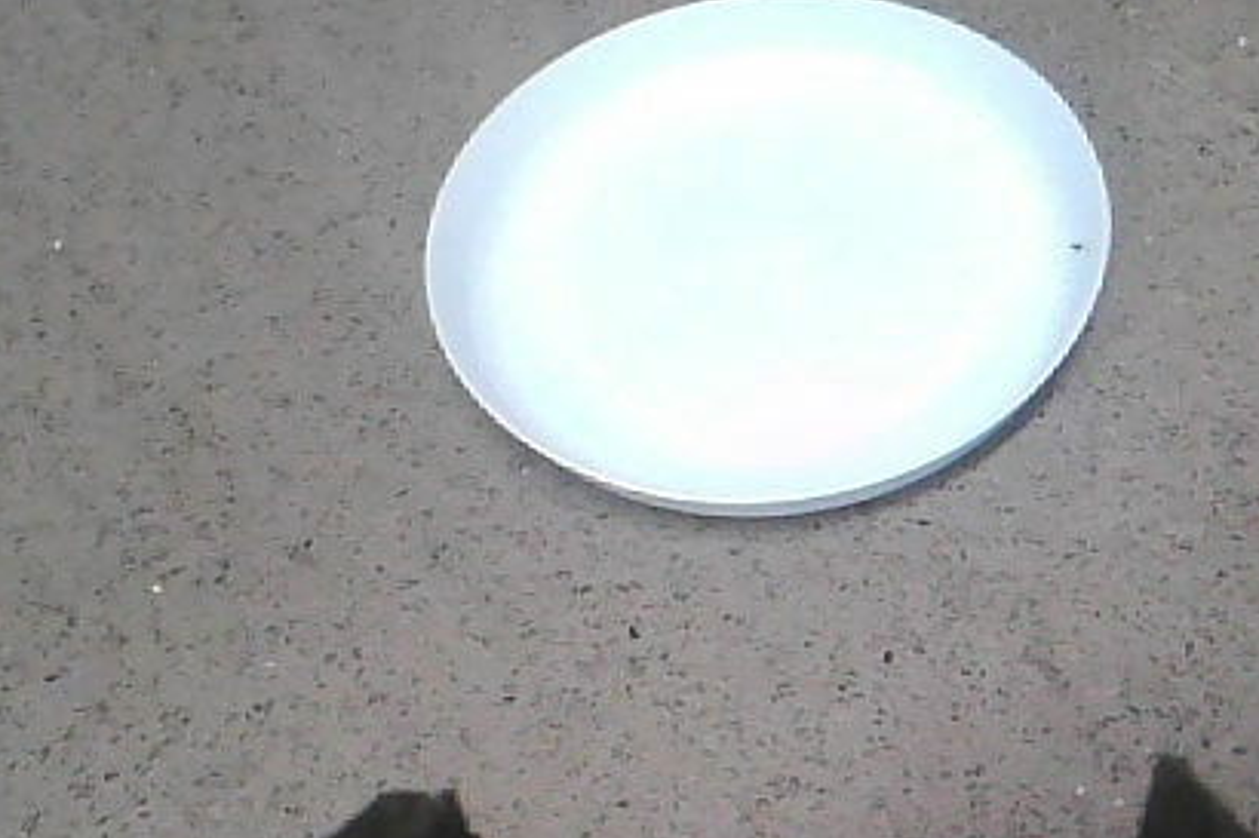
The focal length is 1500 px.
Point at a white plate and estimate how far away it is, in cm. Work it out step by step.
Position in the image: (775, 244)
Edges: (428, 253), (1106, 253)
Apparent size = 1106 - 428 = 678 px
Physical size ≈ 18.2 cm
Depth = focal length × physical size / apparent size = 1500 × 18.2 / 678 = 40.3 cm
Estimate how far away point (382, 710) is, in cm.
35.7
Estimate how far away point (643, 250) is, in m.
0.422
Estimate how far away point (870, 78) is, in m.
0.447
